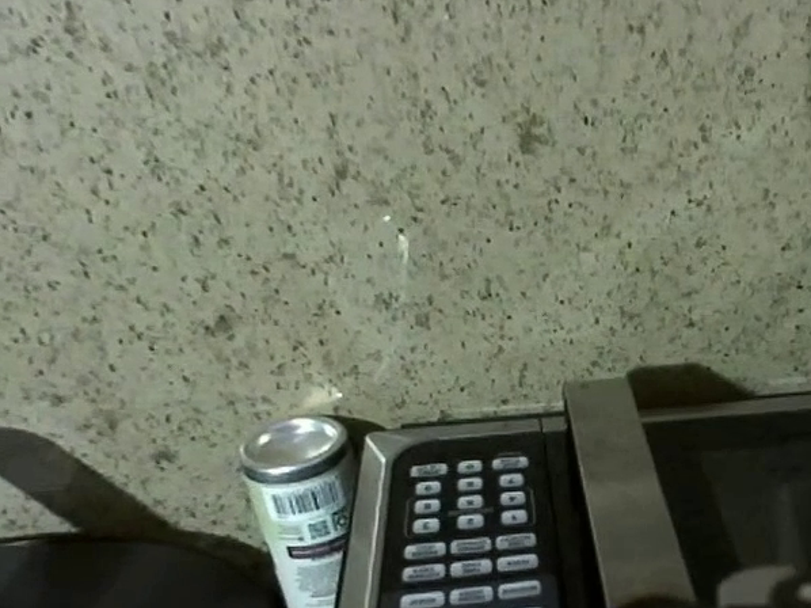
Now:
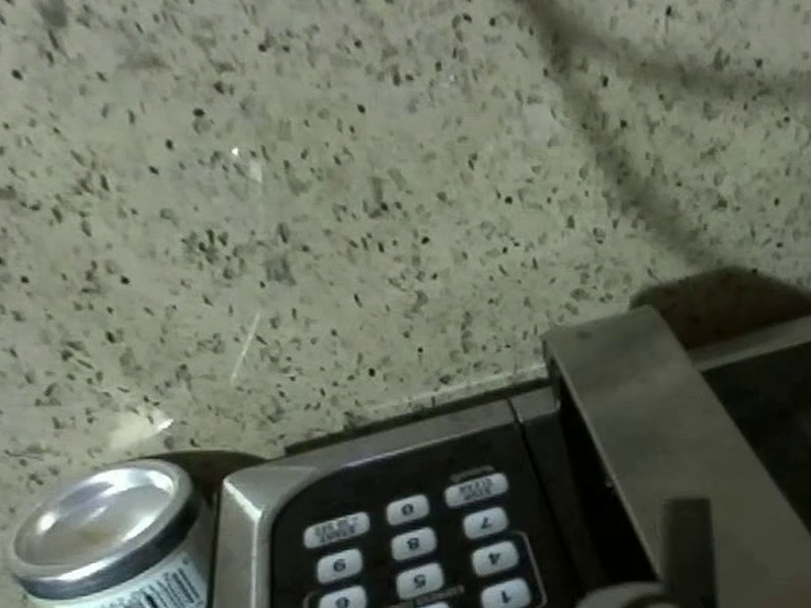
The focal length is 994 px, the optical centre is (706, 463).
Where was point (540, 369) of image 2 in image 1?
[561, 405]
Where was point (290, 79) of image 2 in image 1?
[453, 220]
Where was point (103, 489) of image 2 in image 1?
[297, 428]
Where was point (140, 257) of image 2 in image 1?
[349, 301]
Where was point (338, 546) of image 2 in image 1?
[428, 478]
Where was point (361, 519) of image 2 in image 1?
[443, 467]
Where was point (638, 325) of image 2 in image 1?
[616, 387]
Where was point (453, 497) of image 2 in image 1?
[496, 464]
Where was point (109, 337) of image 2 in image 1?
[320, 342]
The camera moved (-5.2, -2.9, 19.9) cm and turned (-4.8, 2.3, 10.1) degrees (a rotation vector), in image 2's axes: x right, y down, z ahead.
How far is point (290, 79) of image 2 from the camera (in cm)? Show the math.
In image 1: (453, 220)
Lens distortion: small
Without the rotation = (453, 220) rotated by (4.8, -2.3, -10.1) degrees = (356, 181)
Shift in y = 181 − 79 = 102 px
Pixels from centre = 181 − 463 = -282 px
Depth = (focal length × move down − pixels from centre × move ahead) ÷ shift = (994 × (-2.9) − (-282) × 19.9) ÷ 102 = (-2882.6 − (-5611.8)) ÷ 102 = 2729.2 ÷ 102 = 26.8 cm
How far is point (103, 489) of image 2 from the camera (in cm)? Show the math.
In image 1: (297, 428)
Lens distortion: small
Without the rotation = (297, 428) rotated by (4.8, -2.3, -10.1) degrees = (241, 421)
Shift in x = 241 − 103 = 138 px
Pixels from centre = 241 − 706 = -465 px
Depth = (focal length × move right − pixels from centre × move ahead) ÷ shift = (994 × (-5.2) − (-465) × 19.9) ÷ 138 = (-5168.8 − (-9253.5)) ÷ 138 = 4084.7 ÷ 138 = 29.6 cm
